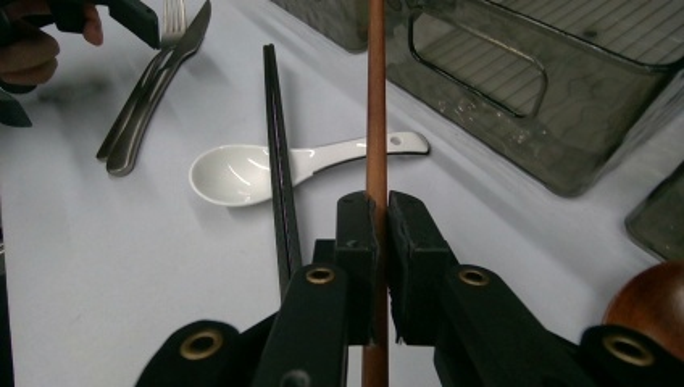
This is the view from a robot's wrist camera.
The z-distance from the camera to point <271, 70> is 0.239 metres.
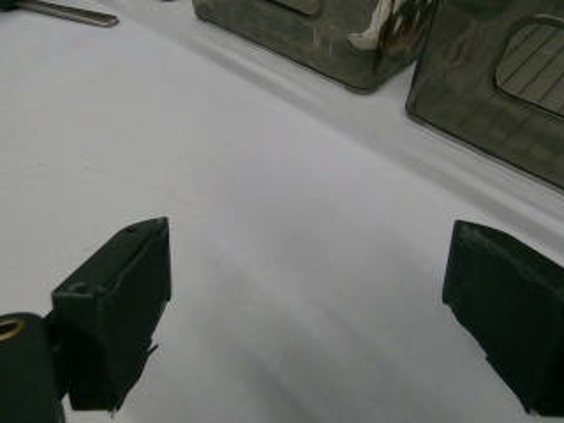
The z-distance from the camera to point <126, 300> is 0.069 metres.
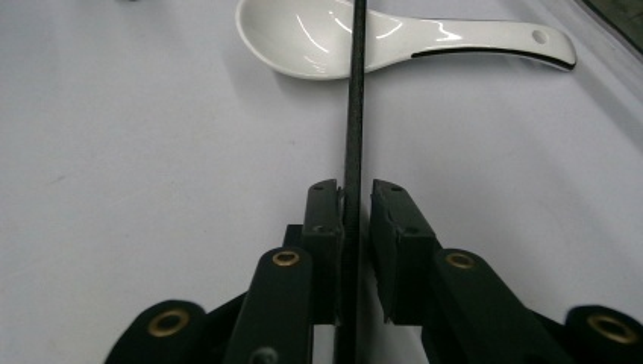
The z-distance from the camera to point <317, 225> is 0.074 metres.
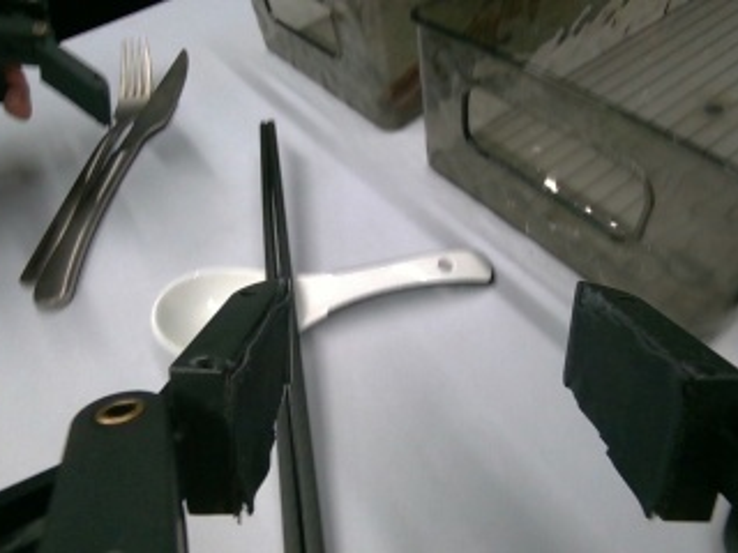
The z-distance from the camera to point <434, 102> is 0.215 metres.
